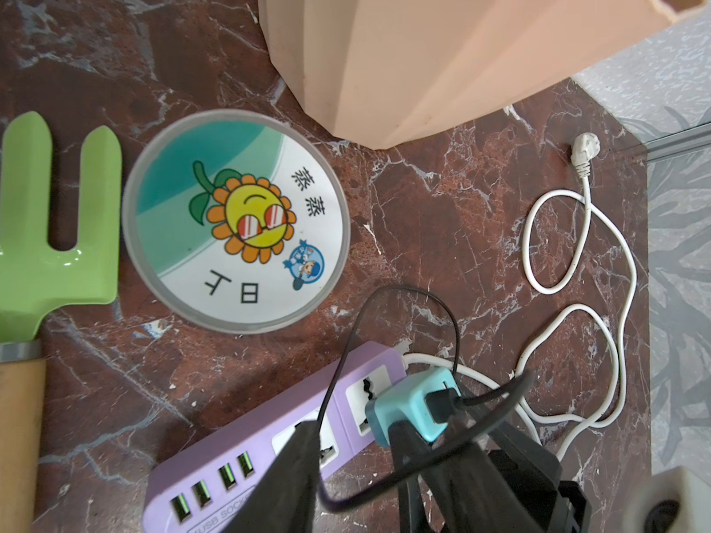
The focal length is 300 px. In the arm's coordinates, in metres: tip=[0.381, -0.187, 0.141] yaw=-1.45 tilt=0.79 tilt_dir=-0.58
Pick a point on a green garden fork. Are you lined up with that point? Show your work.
Green garden fork: at (39, 276)
Going straight down, the gripper lands at: (277, 362)
Offset right in the picture ≈ -0.114 m
Offset up in the picture ≈ 0.051 m
Picture right, in the arm's axes = (cos(yaw), sin(yaw)) = (cos(-1.45), sin(-1.45)) = (0.121, -0.993)
Picture up, in the arm's axes = (-sin(yaw), cos(yaw)) = (0.993, 0.121)
Move = offset right × picture right + offset up × picture up = -0.114 × (0.121, -0.993) + 0.051 × (0.993, 0.121) = (0.037, 0.119) m
Goal = tip + move = (0.381, -0.187) + (0.037, 0.119) = (0.418, -0.068) m
Distance to move = √(0.037² + 0.119²) = 0.125 m
Lined up (within 0.02 m)? 0.125 ≥ 0.02, so no
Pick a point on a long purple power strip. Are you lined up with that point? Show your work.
Long purple power strip: at (202, 483)
Going straight down, the gripper lands at: (277, 362)
Offset right in the picture ≈ -0.042 m
Offset up in the picture ≈ -0.048 m
Picture right, in the arm's axes = (cos(yaw), sin(yaw)) = (cos(-1.45), sin(-1.45)) = (0.121, -0.993)
Picture up, in the arm's axes = (-sin(yaw), cos(yaw)) = (0.993, 0.121)
Move = offset right × picture right + offset up × picture up = -0.042 × (0.121, -0.993) + (-0.048) × (0.993, 0.121) = (-0.053, 0.036) m
Goal = tip + move = (0.381, -0.187) + (-0.053, 0.036) = (0.328, -0.151) m
Distance to move = √((-0.053)² + 0.036²) = 0.064 m
Lined up (within 0.02 m)? 0.064 ≥ 0.02, so no
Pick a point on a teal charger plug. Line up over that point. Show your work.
Teal charger plug: at (401, 404)
Going straight down, the gripper lands at: (277, 362)
Offset right in the picture ≈ 0.046 m
Offset up in the picture ≈ -0.013 m
Picture right, in the arm's axes = (cos(yaw), sin(yaw)) = (cos(-1.45), sin(-1.45)) = (0.121, -0.993)
Picture up, in the arm's axes = (-sin(yaw), cos(yaw)) = (0.993, 0.121)
Move = offset right × picture right + offset up × picture up = 0.046 × (0.121, -0.993) + (-0.013) × (0.993, 0.121) = (-0.007, -0.047) m
Goal = tip + move = (0.381, -0.187) + (-0.007, -0.047) = (0.374, -0.234) m
Distance to move = √((-0.007)² + (-0.047)²) = 0.048 m
Lined up before moving (within 0.02 m)? 0.048 ≥ 0.02, so no
